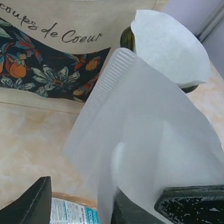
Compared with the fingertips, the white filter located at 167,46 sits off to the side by 9.8 cm right.
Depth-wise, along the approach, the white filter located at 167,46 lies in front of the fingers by 19.1 cm.
